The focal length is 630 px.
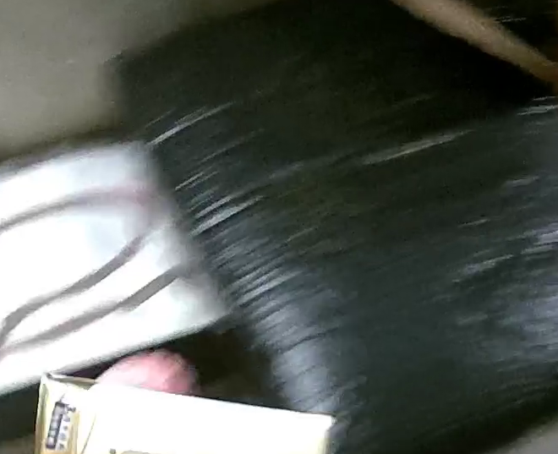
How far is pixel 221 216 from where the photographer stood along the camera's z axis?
1.048 ft

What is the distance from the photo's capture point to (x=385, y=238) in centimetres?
29.7

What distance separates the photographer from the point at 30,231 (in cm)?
42.2

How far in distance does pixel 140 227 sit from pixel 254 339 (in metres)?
0.176

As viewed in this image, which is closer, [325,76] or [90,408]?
[90,408]

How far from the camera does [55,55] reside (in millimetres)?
443

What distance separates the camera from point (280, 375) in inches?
10.16

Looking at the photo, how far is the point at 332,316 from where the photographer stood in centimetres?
27.1

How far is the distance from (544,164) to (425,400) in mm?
159

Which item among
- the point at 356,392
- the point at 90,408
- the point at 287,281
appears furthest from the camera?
the point at 287,281

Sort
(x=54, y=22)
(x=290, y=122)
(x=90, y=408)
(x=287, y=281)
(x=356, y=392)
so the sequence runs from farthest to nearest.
(x=54, y=22)
(x=290, y=122)
(x=287, y=281)
(x=356, y=392)
(x=90, y=408)

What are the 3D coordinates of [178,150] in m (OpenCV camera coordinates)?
(-0.056, -0.044, 0.359)

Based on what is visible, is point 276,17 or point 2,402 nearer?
point 2,402

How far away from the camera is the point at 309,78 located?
39.0 cm

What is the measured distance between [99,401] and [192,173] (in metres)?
0.235

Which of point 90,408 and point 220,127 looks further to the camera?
point 220,127

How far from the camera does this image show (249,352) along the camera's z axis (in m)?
0.272

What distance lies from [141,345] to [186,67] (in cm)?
18.9

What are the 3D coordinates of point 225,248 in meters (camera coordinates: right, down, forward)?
(-0.026, 0.011, 0.306)

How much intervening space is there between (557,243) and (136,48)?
332 millimetres

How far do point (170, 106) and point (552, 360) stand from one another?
0.867ft

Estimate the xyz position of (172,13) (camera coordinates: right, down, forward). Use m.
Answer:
(-0.077, -0.166, 0.463)

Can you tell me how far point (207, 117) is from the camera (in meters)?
0.374
